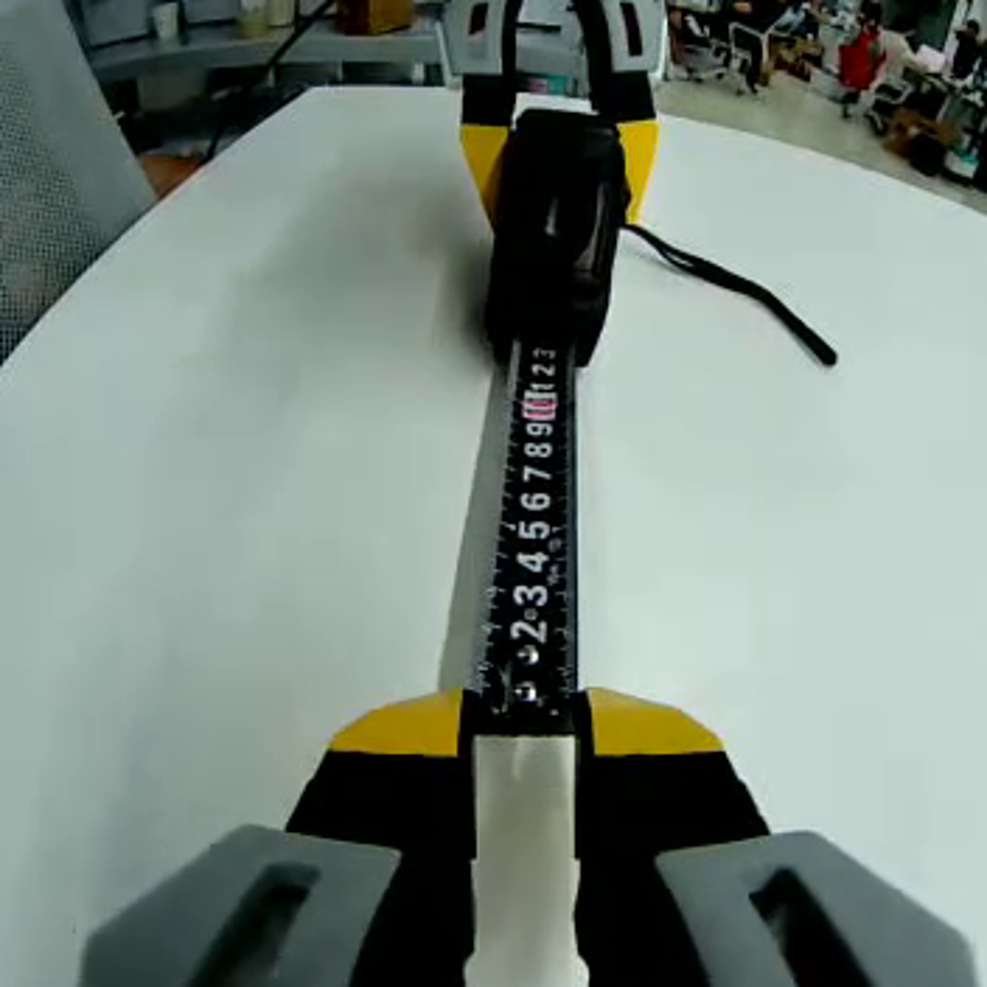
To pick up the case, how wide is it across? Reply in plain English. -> 4.6cm wide.
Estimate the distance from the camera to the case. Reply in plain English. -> Depth: 19.9cm.
